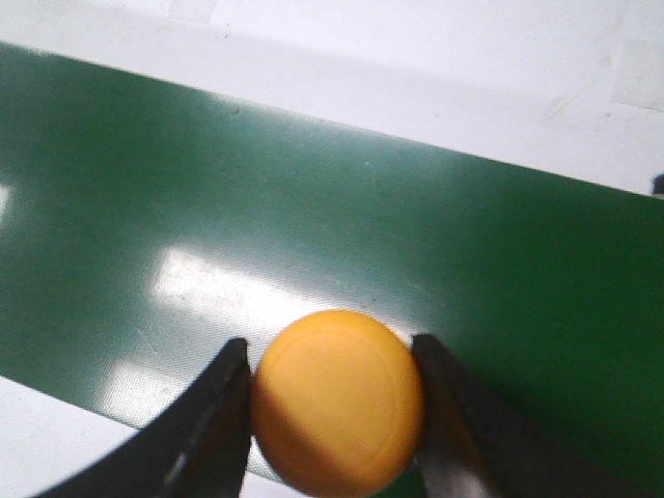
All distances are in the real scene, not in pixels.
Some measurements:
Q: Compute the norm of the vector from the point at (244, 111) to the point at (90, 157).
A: 7.8 centimetres
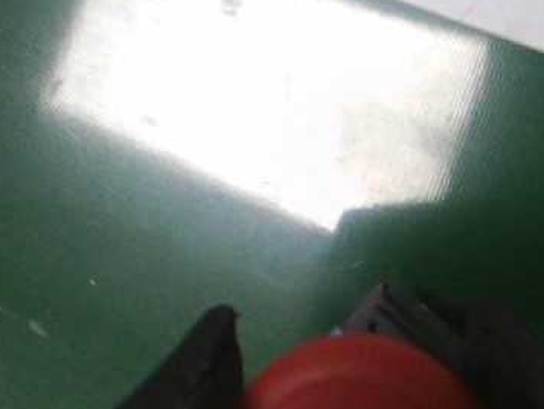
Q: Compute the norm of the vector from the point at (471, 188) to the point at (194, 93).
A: 7.3 centimetres
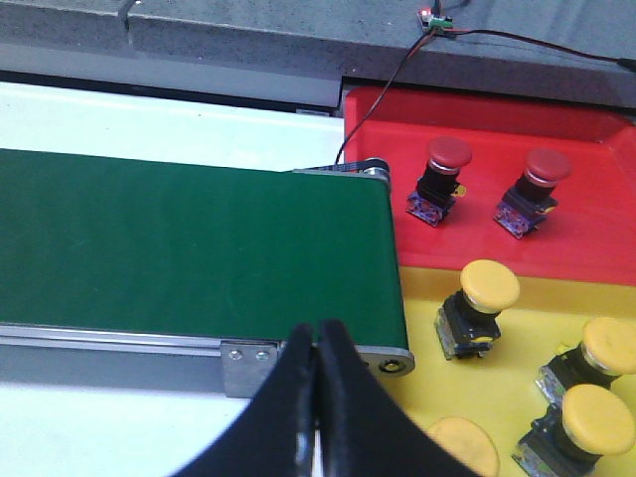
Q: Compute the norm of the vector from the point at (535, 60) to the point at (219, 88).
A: 33.3 centimetres
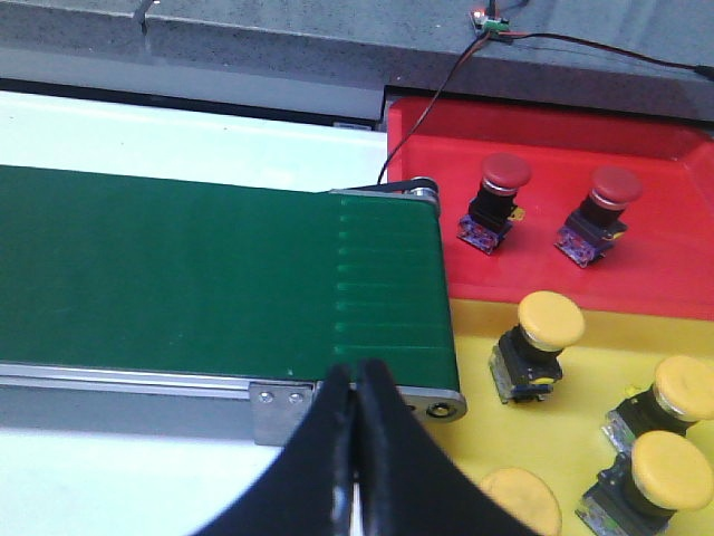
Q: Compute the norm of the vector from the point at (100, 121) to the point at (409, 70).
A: 29.9 centimetres
